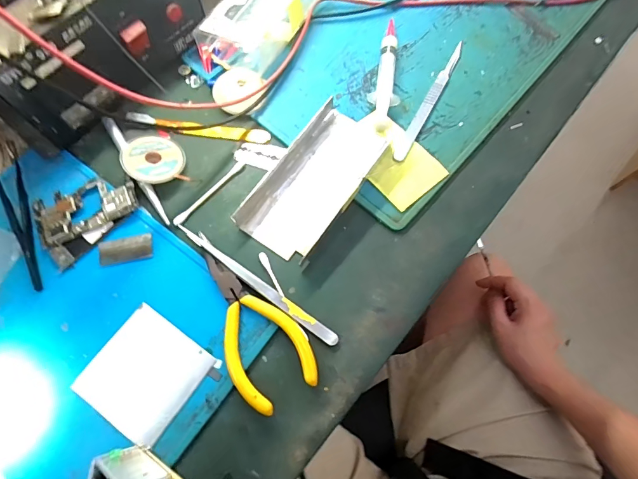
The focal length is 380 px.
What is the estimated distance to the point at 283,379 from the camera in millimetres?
251

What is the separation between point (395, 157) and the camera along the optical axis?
299 mm

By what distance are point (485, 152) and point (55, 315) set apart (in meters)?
0.341

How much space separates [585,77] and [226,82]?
0.307 m

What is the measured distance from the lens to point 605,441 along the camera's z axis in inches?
14.89

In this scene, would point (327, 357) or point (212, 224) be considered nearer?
point (327, 357)

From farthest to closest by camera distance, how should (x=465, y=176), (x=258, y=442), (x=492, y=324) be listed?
(x=492, y=324) > (x=465, y=176) > (x=258, y=442)

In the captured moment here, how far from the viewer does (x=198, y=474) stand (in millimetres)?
229

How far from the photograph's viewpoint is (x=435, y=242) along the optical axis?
282mm

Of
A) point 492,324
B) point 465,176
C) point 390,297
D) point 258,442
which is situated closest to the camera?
point 258,442

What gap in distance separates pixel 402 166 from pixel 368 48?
122 mm

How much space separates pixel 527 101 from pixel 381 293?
0.685 feet

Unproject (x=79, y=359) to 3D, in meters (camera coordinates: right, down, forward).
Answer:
(-0.159, 0.080, 0.253)

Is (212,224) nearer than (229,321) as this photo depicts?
No

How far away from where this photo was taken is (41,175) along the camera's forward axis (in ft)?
0.980

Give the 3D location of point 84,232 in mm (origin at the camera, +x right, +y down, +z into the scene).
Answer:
(-172, -5, 278)

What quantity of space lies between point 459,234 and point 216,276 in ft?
0.590

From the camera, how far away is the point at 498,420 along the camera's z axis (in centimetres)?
44.7

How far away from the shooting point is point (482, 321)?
50.3 cm

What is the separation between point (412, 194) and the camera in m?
0.287

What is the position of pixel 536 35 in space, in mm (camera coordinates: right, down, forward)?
(194, -182, 340)

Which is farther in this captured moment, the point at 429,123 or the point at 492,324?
the point at 492,324

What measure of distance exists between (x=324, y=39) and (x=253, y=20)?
6.7 centimetres
